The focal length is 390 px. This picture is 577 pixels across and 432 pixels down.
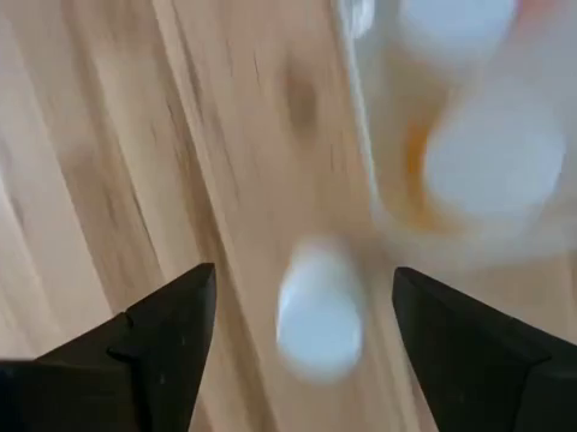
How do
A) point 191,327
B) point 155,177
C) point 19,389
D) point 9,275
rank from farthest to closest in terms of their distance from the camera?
point 9,275 > point 155,177 > point 191,327 > point 19,389

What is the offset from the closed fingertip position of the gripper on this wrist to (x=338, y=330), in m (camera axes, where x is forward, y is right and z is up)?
(0.048, 0.014, -0.026)

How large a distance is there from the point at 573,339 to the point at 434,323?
18.3 centimetres

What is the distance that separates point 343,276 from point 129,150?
145 mm

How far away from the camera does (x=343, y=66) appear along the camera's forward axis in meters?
0.206

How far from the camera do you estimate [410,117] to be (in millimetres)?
206

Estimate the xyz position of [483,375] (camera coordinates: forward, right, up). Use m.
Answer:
(0.070, 0.035, -0.028)

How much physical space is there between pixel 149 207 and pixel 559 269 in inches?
9.14

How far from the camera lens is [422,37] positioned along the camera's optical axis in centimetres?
12.9

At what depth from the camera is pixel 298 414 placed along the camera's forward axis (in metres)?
0.245

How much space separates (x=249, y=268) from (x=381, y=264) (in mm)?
77

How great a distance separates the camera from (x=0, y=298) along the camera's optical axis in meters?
0.260

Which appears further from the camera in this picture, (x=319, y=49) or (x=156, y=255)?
(x=156, y=255)

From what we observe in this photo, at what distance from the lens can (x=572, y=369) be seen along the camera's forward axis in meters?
0.055

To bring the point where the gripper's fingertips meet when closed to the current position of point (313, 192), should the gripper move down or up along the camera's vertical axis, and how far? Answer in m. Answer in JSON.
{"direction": "up", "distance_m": 0.033}

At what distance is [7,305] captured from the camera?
10.25 inches

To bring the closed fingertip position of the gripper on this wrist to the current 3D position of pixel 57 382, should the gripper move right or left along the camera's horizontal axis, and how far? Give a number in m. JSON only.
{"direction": "left", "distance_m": 0.034}

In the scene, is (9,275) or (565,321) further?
(9,275)

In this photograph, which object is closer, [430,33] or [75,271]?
[430,33]

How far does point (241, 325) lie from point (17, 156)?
0.583ft

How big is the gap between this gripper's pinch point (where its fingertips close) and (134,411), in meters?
0.058

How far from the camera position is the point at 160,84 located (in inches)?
8.68

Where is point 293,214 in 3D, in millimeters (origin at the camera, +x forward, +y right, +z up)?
(223, 3, 1)

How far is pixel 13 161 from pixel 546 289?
1.063ft

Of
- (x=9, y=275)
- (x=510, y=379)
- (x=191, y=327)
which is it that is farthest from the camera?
(x=9, y=275)

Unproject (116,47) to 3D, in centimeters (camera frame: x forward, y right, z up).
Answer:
(22.0, -9.9, 9.7)

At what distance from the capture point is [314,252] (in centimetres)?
22.5
